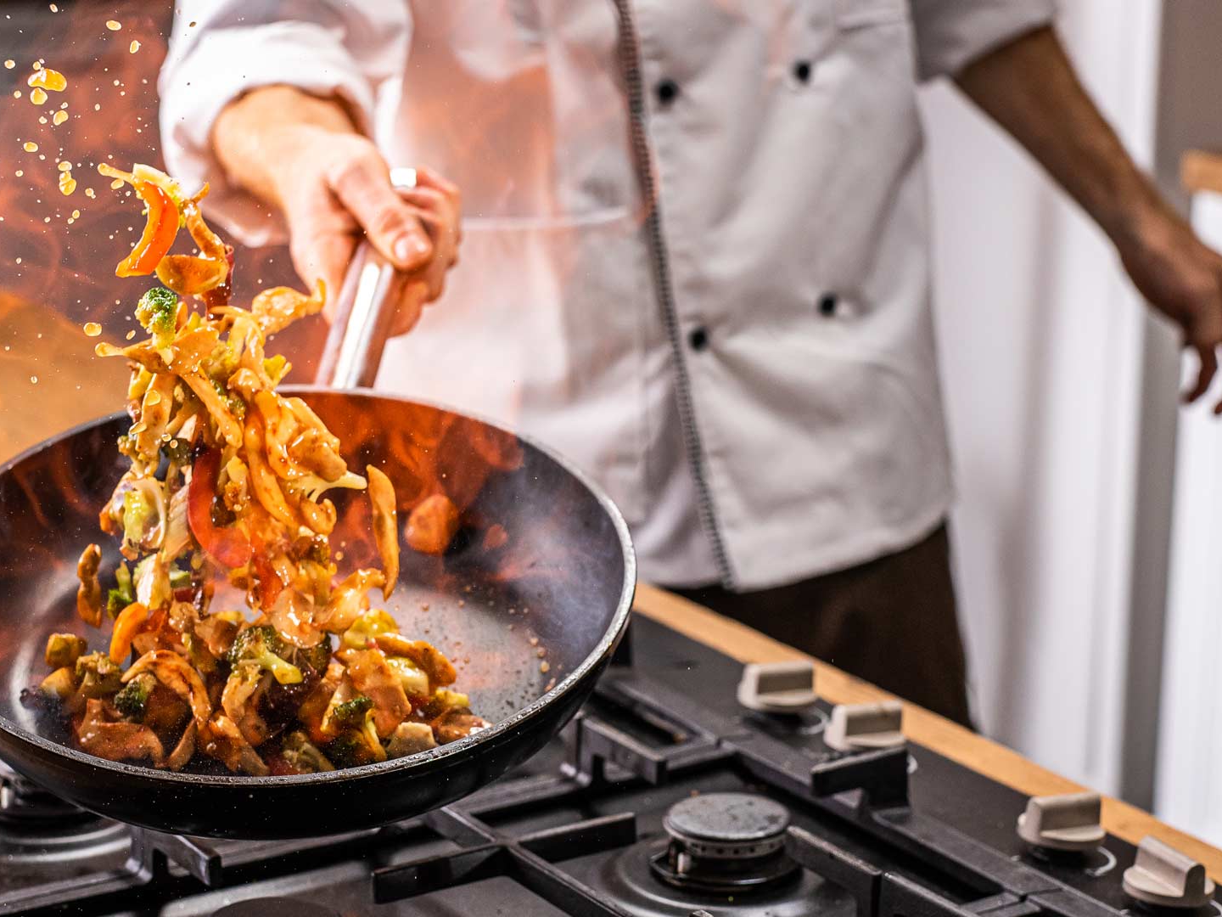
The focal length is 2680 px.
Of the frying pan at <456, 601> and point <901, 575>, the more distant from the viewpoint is point <901, 575>.
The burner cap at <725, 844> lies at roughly 3.4 ft from the camera.
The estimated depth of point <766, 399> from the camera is 5.2 ft.
